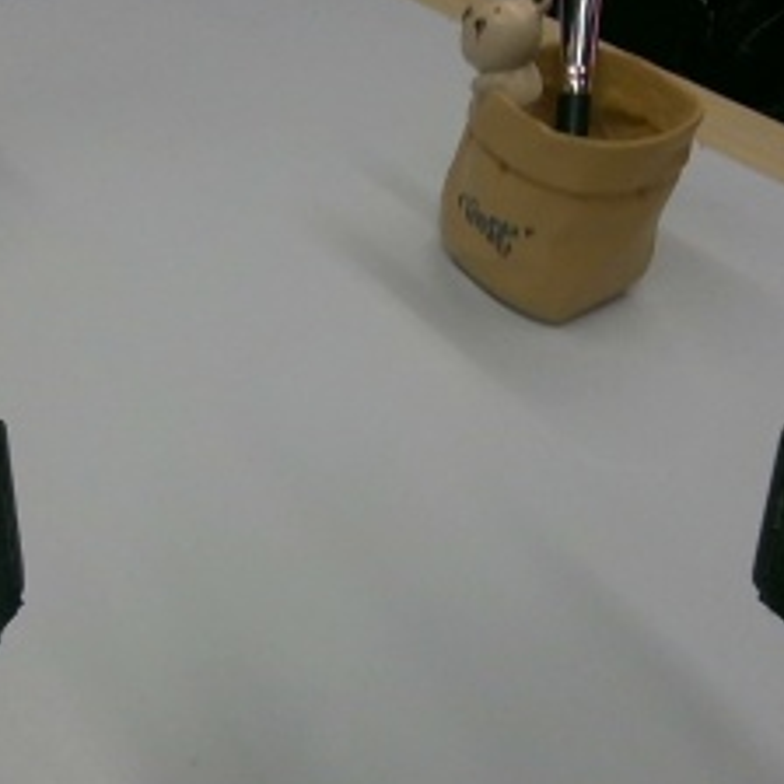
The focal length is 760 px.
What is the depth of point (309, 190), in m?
0.359
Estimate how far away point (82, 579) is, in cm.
21.9
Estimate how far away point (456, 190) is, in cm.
29.5
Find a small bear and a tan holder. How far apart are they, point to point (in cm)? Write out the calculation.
Small bear: at (505, 19), depth ≈ 24.8 cm
Tan holder: at (551, 197), depth ≈ 25.6 cm
Offset across the image ≈ 5.9 cm
Depth offset = 25.6 − 24.8 = 0.8 cm
Total distance = √(offset across the image² + depth offset²) = √(5.9² + 0.8²) = 6.0 cm
